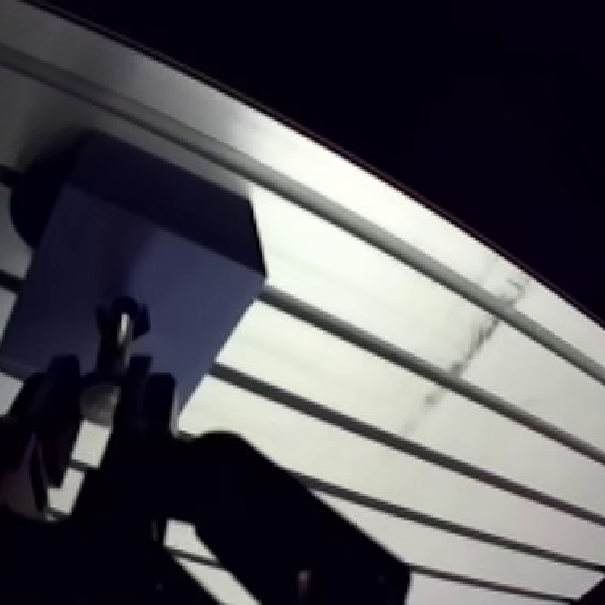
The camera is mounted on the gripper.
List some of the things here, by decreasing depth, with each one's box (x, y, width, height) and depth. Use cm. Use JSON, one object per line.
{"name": "black plastic part", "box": [10, 140, 72, 108], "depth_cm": 24.8}
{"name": "gray metal box", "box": [0, 135, 265, 262], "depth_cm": 19.5}

